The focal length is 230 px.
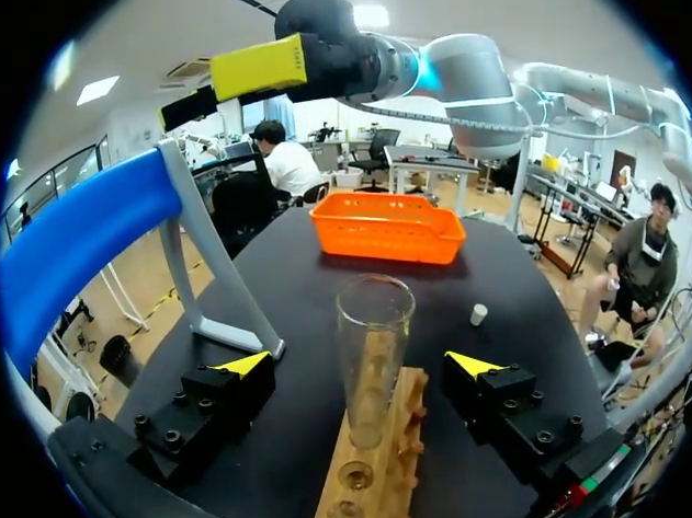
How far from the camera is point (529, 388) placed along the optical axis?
0.057 meters

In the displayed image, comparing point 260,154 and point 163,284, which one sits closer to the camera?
point 260,154

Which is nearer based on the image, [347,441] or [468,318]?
[347,441]

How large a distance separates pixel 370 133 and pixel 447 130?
5.965 feet

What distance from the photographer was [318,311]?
0.340 metres

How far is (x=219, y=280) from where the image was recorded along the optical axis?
21.4 centimetres

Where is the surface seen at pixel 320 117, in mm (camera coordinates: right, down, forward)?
(-595, -3186, 4525)

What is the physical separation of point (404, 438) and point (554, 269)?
2.408 metres

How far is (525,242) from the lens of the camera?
1816mm

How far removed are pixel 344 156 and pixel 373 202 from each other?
359.7 centimetres

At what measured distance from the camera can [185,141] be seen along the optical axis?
1.868 meters

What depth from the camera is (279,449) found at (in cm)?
16.9

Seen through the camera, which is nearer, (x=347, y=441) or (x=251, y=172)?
(x=347, y=441)

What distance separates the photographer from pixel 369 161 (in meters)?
2.879

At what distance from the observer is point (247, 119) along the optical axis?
494.7 centimetres

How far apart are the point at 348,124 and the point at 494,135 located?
5088 millimetres

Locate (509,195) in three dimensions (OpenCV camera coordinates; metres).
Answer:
(3.180, -1.302, 3.637)
